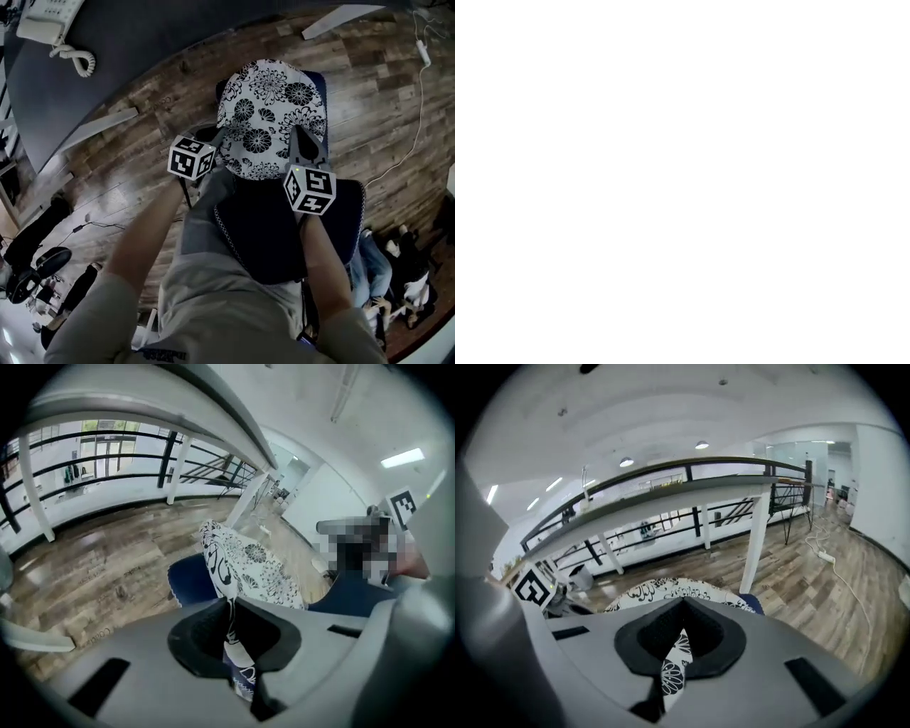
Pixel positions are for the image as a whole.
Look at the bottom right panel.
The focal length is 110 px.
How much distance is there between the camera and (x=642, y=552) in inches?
52.95

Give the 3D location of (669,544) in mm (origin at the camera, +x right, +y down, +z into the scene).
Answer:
(-178, -9, 1379)

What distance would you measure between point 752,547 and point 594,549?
169.4 cm

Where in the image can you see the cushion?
(667, 592)

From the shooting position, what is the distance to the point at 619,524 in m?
0.299

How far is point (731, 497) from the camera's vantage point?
0.336 meters

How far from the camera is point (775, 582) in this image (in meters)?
0.705

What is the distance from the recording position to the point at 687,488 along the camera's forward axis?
0.279 metres

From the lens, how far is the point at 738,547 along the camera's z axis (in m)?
1.213

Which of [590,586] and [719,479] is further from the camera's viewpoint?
[590,586]

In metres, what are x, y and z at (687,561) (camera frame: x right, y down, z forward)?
(0.045, 0.185, 1.194)

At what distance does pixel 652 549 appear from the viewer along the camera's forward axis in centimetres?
135.1

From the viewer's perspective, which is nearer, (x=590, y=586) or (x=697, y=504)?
(x=697, y=504)

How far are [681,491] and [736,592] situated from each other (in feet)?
2.659

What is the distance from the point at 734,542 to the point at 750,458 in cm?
113.7

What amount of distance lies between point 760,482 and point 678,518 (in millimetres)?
1028

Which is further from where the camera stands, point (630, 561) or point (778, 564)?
point (630, 561)

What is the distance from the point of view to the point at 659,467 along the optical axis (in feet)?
3.020
